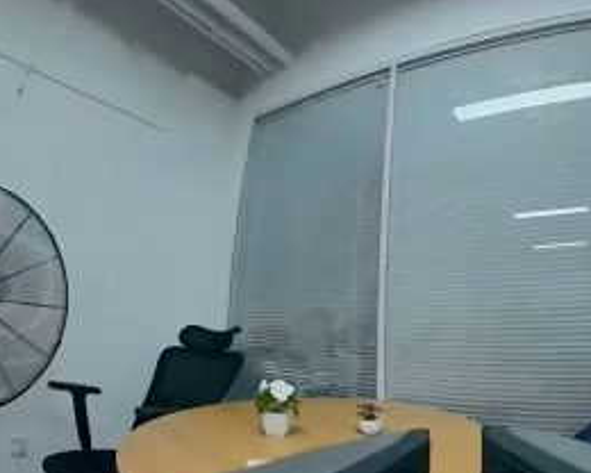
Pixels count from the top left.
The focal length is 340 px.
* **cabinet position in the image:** not in this picture
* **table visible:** yes
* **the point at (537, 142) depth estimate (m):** 1.10
